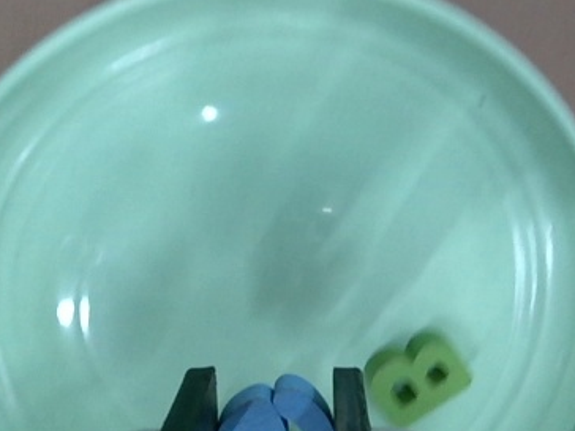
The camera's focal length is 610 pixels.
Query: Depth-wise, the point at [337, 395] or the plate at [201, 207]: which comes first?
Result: point at [337, 395]
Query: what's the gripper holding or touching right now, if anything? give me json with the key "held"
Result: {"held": "blue object with a rounded two-lobed top"}
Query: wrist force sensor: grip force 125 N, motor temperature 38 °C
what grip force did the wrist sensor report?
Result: 125 N
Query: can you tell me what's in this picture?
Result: a shiny mint green plate seen from above, with a green letter b-shaped piece on it and a blue rounded object between two dark gripper fingers at the bottom edge.
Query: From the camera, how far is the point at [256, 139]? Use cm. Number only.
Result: 17.8
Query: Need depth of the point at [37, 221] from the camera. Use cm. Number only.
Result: 17.6
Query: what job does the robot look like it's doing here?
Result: it looks like it's picking up or placing small pieces on a plate.
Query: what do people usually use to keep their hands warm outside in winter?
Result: gloves or mittens
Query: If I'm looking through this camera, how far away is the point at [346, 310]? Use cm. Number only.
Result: 19.5
